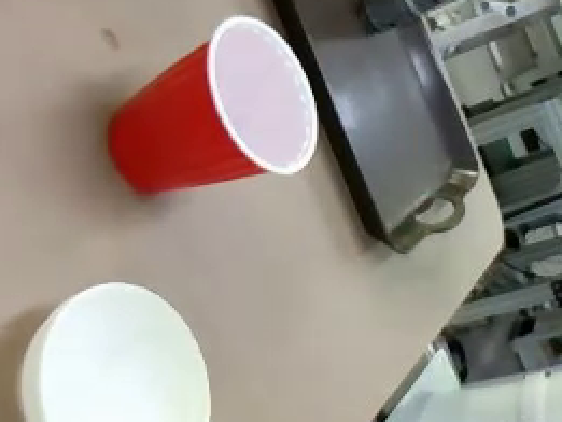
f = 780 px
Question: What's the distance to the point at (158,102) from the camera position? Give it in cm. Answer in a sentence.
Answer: The camera sees the point at (158,102) at a depth of 46.1 cm.

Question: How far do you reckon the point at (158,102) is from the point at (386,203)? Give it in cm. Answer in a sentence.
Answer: A straight line from the point at (158,102) to the point at (386,203) would be 33.0 cm long.

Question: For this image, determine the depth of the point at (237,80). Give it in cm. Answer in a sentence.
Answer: The camera depth at the point at (237,80) is 49.1 cm.

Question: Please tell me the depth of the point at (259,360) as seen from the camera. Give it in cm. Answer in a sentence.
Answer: The point at (259,360) has a depth from the camera of 56.2 cm.

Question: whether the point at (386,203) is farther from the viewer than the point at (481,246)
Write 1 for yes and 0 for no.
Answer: 0

